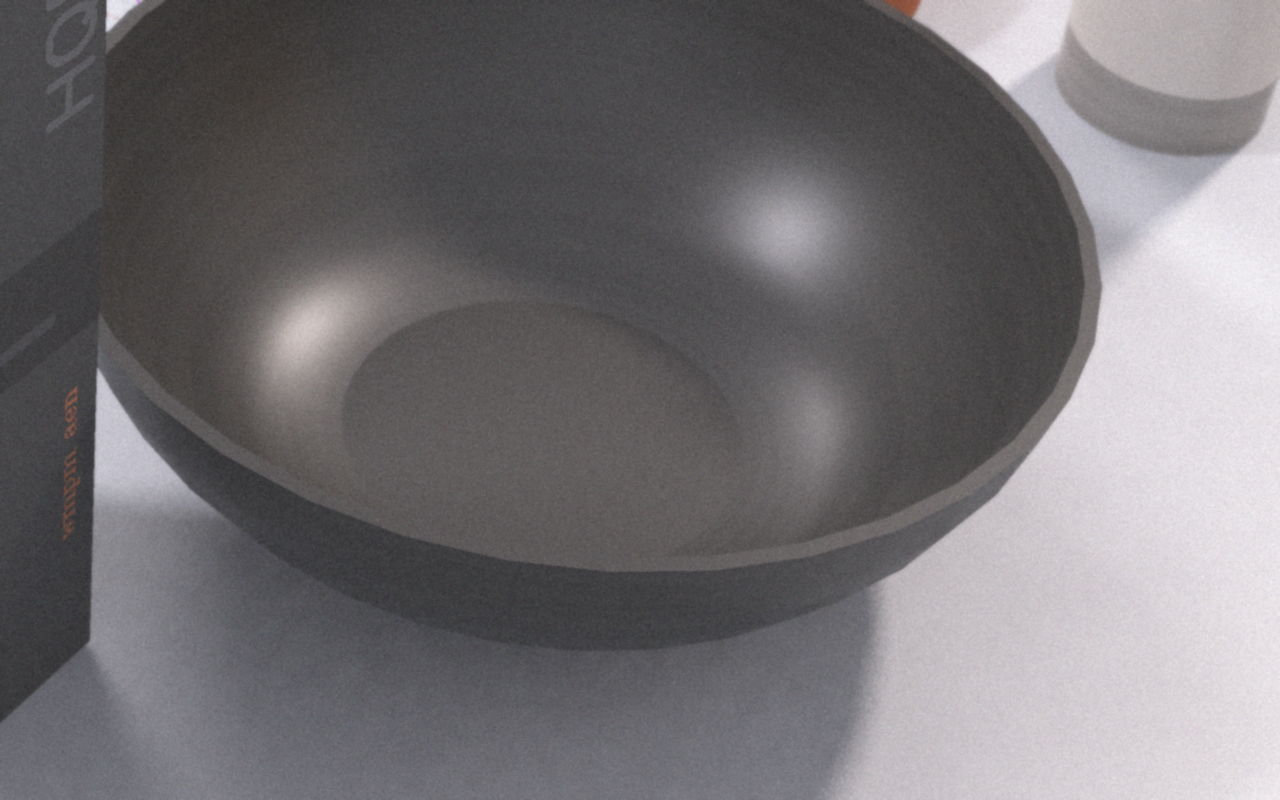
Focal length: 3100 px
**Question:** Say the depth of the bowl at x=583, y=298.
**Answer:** Measured from the camera, the bowl at x=583, y=298 is 23.1in away.

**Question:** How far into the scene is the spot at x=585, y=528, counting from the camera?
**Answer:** From the lens, the spot at x=585, y=528 is about 21.3in away.

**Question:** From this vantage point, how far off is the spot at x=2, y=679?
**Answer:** The distance from the camera to the spot at x=2, y=679 is 19.2in.

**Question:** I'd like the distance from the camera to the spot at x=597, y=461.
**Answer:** The distance from the camera to the spot at x=597, y=461 is 21.8in.

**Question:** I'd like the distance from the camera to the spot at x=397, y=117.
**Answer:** The spot at x=397, y=117 is at a depth of 23.2in.

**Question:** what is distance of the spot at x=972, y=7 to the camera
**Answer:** The camera sees the spot at x=972, y=7 at a depth of 27.1in.

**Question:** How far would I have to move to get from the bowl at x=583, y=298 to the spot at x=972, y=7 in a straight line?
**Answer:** Straight-line distance, the bowl at x=583, y=298 to the spot at x=972, y=7: 5.8in.

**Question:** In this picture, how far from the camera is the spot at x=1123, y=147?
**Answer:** The camera is separated from the spot at x=1123, y=147 by 25.8in.

